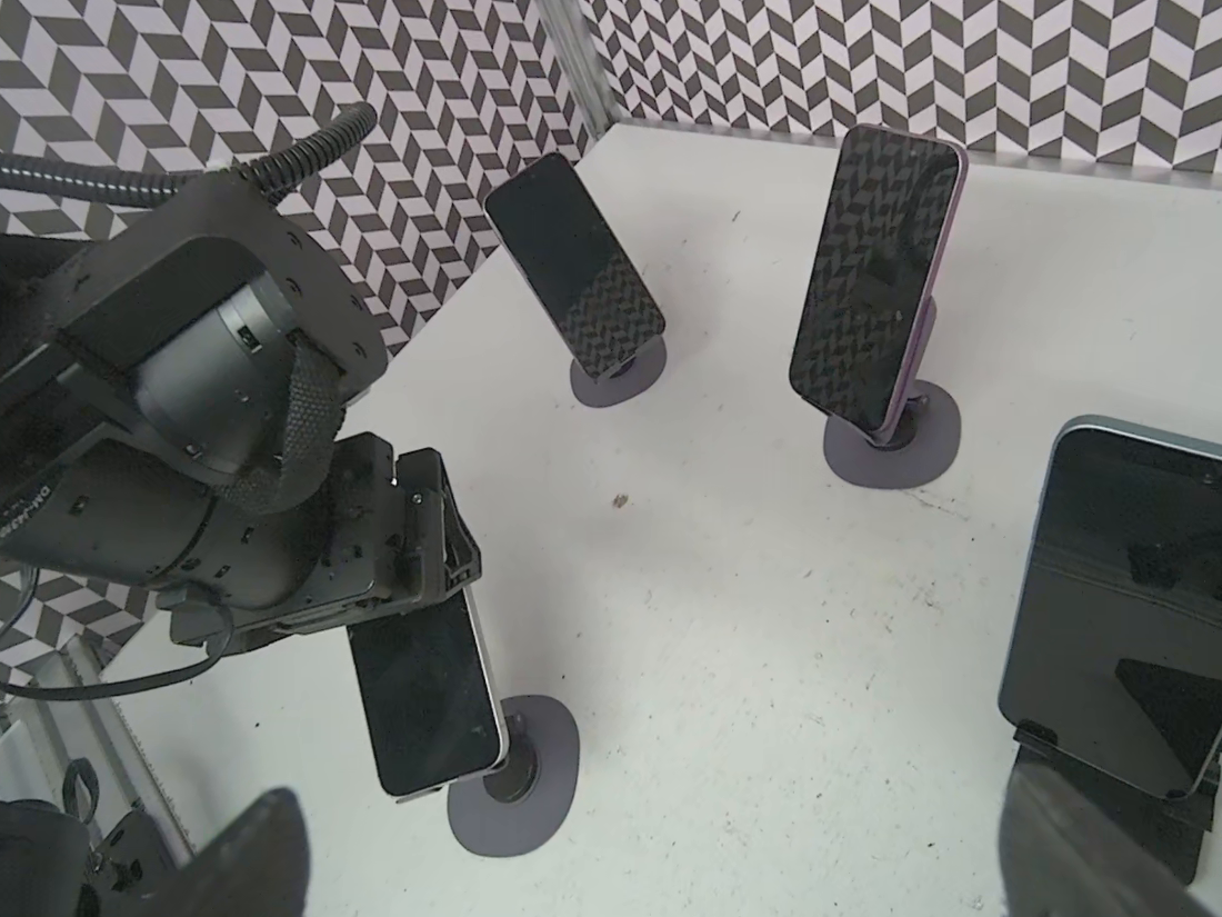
<question>Can the hand, opened 4 cm, get around the black smartphone at pixel (897, 173)?</question>
<answer>nope</answer>
<question>Not the pixel distance, the real one: how far is the black smartphone at pixel (897, 173) from the phone at pixel (1170, 526)? (Unit: cm) No need to be exact.</question>
<answer>20</answer>
<question>Range to the black smartphone at pixel (897, 173)? (Unit: cm) No need to be exact.</question>
<answer>37</answer>
